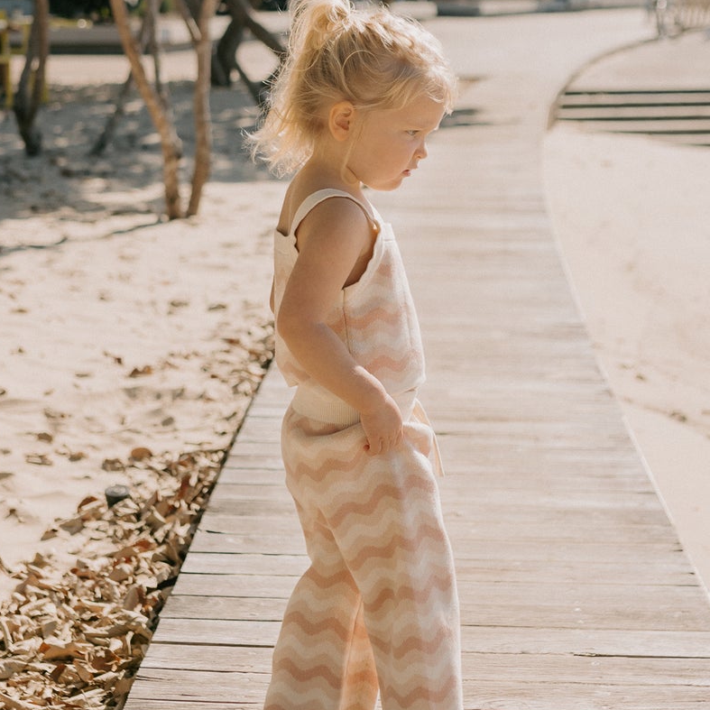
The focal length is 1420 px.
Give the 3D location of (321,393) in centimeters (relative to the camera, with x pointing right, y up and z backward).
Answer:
(-6, -7, -272)

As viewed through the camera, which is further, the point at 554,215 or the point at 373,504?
the point at 554,215

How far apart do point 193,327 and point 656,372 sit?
2.60 m

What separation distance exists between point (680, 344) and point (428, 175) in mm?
3561

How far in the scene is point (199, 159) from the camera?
10.7 meters

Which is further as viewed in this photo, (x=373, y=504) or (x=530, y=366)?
(x=530, y=366)

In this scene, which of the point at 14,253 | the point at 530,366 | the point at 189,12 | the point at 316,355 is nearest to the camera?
the point at 316,355

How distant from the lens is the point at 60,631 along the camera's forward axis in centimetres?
410

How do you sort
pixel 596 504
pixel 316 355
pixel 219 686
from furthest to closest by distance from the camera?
pixel 596 504 → pixel 219 686 → pixel 316 355

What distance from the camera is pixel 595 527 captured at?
427cm

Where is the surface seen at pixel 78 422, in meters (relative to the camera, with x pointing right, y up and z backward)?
(-1.16, -0.28, -5.97)

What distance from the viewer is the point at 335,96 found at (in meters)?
2.59

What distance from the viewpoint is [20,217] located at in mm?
10581

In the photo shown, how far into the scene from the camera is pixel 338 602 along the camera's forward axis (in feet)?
9.43

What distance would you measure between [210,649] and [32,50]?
9977 mm

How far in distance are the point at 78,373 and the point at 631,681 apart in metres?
3.94

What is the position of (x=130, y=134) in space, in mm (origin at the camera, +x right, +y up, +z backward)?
(-2332, 2286, -14711)

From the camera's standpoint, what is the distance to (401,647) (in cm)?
276

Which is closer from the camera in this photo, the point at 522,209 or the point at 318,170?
the point at 318,170

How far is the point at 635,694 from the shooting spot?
3.23m

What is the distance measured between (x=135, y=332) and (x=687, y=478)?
3018 millimetres

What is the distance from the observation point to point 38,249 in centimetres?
952

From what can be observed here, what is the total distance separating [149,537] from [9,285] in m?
3.97
